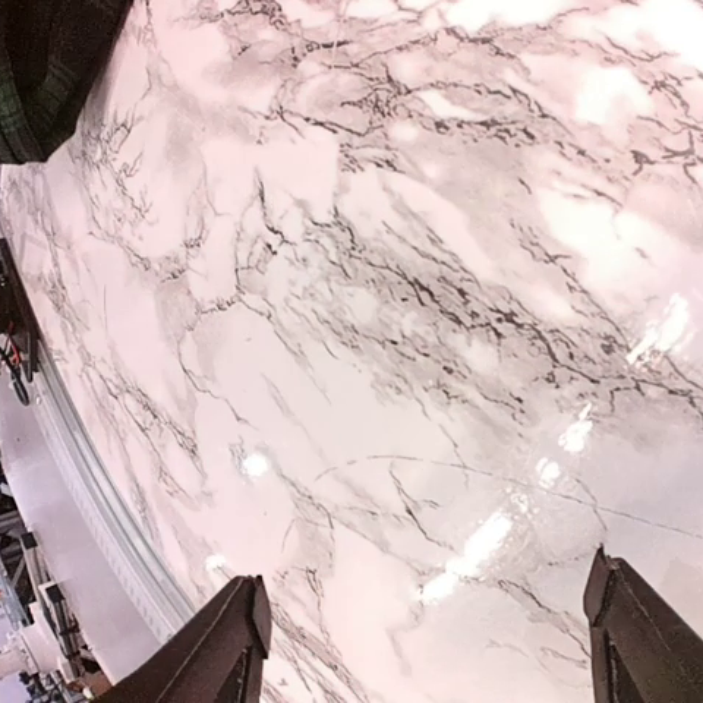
Operator: how far left or right do the fingers have to go to be in line with the plaid cloth seen at (31, 37)
a: left 22.9 centimeters
b: right 22.9 centimeters
Robot: a: left 22.9 centimeters
Operator: To line the tool tip up with the plaid cloth seen at (31, 37), do you move up or down in the image?
a: up
b: down
Robot: a: up
Operator: Approach-axis distance from fingertips to the plaid cloth seen at (31, 37), please.
a: 20.5 centimeters
b: 14.4 centimeters
c: 29.2 centimeters
Robot: a: 20.5 centimeters
